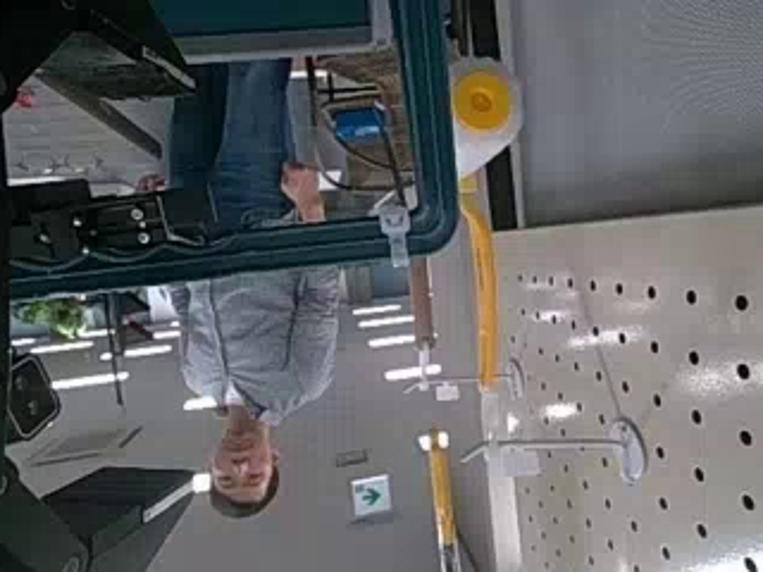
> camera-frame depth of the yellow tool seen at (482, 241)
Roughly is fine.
The estimated depth of the yellow tool seen at (482, 241) from the camera is 27cm.
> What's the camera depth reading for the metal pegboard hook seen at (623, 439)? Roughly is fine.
From the viewpoint of this photo, the metal pegboard hook seen at (623, 439) is 30cm away.
